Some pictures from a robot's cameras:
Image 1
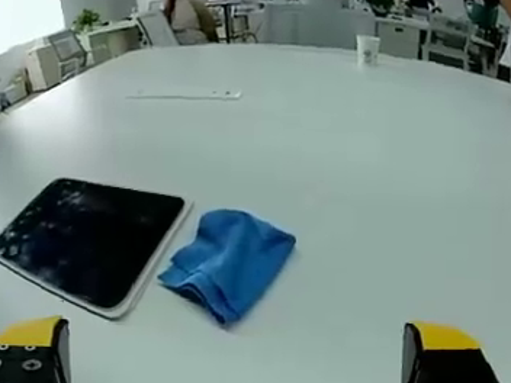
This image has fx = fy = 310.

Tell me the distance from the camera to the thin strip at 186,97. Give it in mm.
~628 mm

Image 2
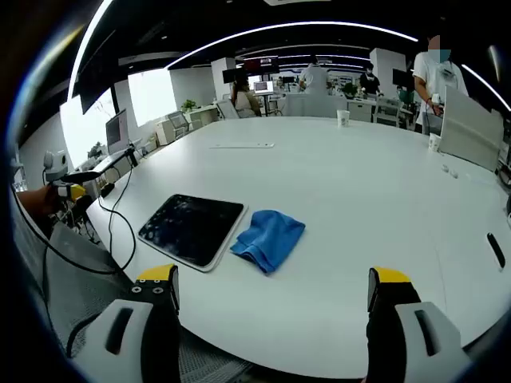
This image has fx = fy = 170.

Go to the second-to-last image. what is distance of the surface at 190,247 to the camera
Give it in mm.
~273 mm

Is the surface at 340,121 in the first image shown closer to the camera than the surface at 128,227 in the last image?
No

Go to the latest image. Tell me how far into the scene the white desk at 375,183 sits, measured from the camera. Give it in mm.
~358 mm

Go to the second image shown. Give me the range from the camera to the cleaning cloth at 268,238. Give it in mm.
~247 mm

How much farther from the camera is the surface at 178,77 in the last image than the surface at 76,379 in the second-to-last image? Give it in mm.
3819 mm

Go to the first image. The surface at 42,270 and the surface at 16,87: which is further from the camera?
The surface at 16,87

